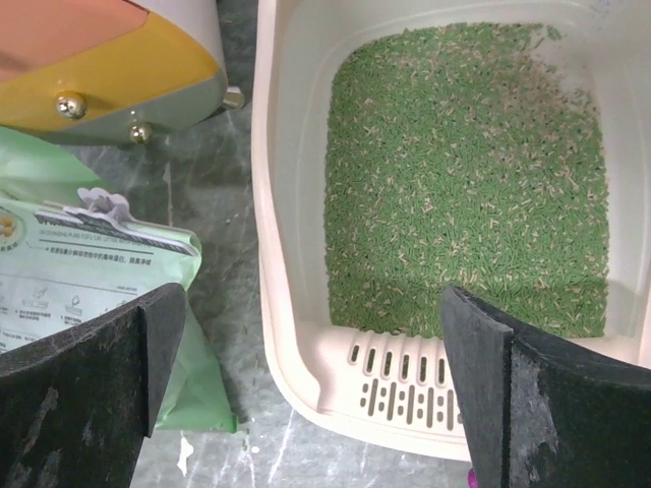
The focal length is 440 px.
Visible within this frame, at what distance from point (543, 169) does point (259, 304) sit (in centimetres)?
28.2

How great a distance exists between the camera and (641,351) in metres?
0.24

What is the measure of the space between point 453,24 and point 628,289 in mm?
258

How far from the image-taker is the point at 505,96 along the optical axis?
36.7 cm

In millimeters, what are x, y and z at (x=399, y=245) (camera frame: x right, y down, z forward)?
(65, 1, 389)

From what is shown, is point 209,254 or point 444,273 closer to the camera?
point 444,273

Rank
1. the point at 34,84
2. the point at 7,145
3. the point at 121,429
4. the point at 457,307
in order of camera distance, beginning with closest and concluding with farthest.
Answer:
the point at 121,429 → the point at 457,307 → the point at 34,84 → the point at 7,145

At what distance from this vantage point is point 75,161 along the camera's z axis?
0.40 metres

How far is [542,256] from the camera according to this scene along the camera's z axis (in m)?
0.35

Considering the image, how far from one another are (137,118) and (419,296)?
0.30 metres

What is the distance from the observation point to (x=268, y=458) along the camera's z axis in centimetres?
42.7

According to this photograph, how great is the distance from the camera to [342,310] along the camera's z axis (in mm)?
407

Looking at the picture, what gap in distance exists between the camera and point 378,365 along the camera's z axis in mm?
302

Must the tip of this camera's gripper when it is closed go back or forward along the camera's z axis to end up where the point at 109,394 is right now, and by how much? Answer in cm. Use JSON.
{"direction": "back", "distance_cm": 4.9}

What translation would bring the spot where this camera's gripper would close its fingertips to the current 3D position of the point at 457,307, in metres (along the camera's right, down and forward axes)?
(0.043, 0.001, -0.020)

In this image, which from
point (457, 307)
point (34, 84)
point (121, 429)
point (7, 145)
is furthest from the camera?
point (7, 145)

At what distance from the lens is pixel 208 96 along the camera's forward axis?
1.243ft

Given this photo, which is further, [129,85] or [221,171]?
[221,171]

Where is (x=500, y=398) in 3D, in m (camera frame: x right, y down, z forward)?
(0.039, 0.034, 0.098)

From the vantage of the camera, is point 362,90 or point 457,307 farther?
point 362,90

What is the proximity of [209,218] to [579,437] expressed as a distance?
426mm

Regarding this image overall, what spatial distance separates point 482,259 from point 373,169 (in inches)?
4.85

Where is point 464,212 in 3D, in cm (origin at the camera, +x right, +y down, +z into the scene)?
(11.8, -2.6, 37.2)

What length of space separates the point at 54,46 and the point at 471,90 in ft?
1.03

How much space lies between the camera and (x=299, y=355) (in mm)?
314

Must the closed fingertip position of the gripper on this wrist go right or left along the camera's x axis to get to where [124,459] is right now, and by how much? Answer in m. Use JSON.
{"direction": "left", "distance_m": 0.045}

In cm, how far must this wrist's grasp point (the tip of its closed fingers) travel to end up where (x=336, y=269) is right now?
26.4
